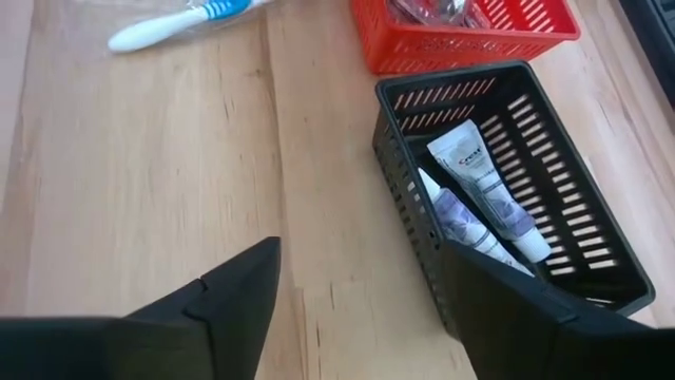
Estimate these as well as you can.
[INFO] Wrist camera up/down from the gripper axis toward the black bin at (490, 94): up
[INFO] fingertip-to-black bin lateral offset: right: 9.4 cm
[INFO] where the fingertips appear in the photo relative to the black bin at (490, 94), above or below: below
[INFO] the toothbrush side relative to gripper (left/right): left
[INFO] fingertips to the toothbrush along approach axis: 12.9 cm
